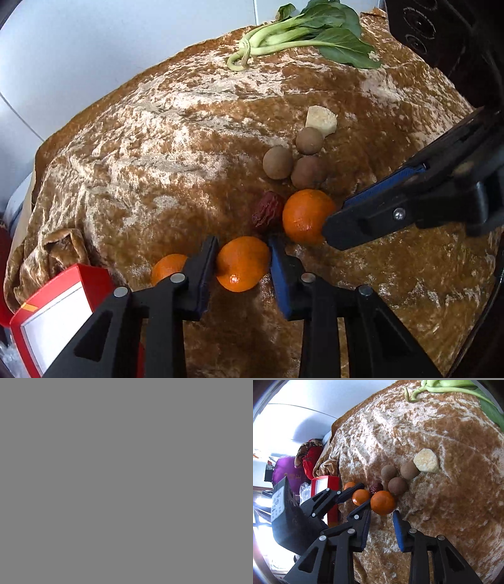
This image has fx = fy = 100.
Depth of the spot at (x=321, y=486) from the viewer? 13.1 in
What's the camera depth reading for the spot at (x=310, y=527)? 4.2 in
Let me know the depth of the largest mandarin located at (x=382, y=502). 4.8 in
How far does the spot at (x=352, y=479) sit from the spot at (x=321, y=486)? 8.6 in
Which lies at a shorter distance from the camera: the spot at (x=318, y=512) or the spot at (x=438, y=538)? The spot at (x=438, y=538)
Which is at less depth: the spot at (x=388, y=543) or the spot at (x=352, y=479)? The spot at (x=388, y=543)
